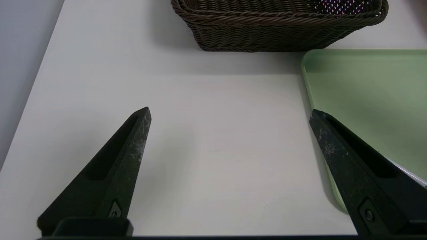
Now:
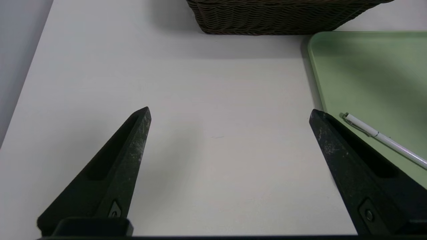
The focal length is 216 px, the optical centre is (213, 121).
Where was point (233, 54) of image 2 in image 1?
[229, 70]
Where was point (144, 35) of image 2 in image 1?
[145, 51]
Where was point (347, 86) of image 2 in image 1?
[338, 101]
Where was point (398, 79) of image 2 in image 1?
[387, 95]
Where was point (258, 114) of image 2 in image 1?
[253, 129]
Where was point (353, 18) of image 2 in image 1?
[342, 37]
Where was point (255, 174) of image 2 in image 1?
[249, 187]
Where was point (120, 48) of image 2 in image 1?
[122, 64]
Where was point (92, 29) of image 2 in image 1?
[95, 46]
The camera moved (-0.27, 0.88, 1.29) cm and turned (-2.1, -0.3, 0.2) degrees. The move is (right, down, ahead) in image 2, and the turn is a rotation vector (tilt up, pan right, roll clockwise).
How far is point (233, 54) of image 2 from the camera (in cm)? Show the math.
In image 1: (229, 70)
Lens distortion: small
Without the rotation = (229, 70) rotated by (2.1, 0.3, -0.2) degrees = (230, 61)
Disparity in y = 61 − 54 = 7 px, too small to triangulate
Estimated depth ≈ 33.8 cm
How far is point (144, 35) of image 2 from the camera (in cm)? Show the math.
In image 1: (145, 51)
Lens distortion: small
Without the rotation = (145, 51) rotated by (2.1, 0.3, -0.2) degrees = (145, 43)
Disparity in y = 43 − 35 = 8 px, too small to triangulate
Estimated depth ≈ 34.8 cm
